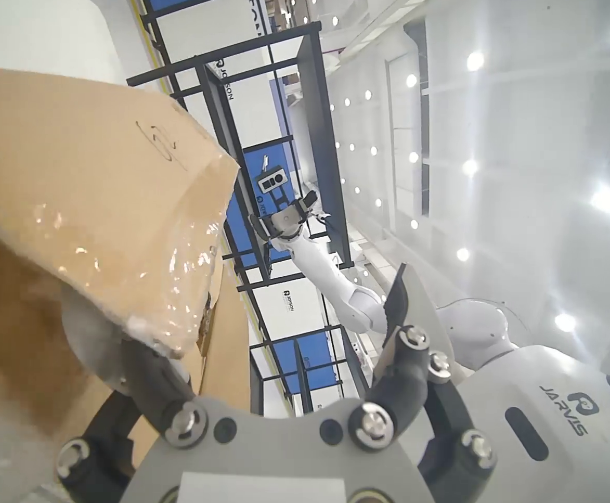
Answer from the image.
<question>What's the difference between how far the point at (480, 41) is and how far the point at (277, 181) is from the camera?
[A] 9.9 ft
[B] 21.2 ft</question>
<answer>A</answer>
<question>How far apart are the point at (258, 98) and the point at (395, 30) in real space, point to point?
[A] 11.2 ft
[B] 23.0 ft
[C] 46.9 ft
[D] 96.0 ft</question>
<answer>A</answer>
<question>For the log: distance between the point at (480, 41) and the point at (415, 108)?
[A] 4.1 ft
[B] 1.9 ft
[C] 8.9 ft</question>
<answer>A</answer>
